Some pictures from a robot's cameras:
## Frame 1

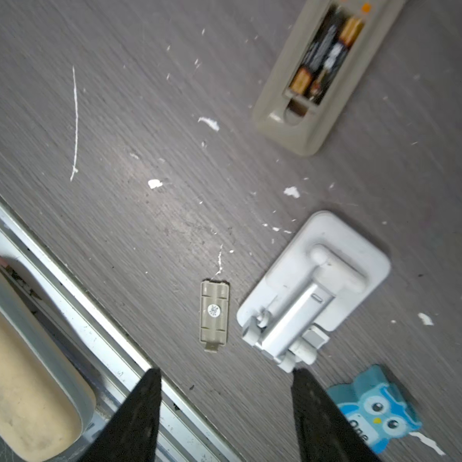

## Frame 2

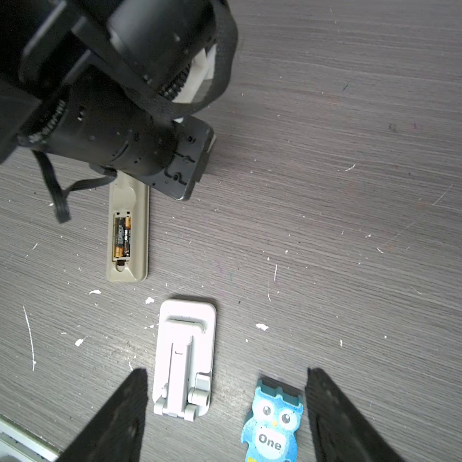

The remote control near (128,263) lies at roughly 11.9 in from the camera.
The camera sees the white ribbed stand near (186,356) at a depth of 10.7 in.
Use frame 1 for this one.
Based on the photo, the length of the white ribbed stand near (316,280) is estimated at 4.2 in.
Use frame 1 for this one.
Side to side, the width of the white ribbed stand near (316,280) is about 2.6 in.
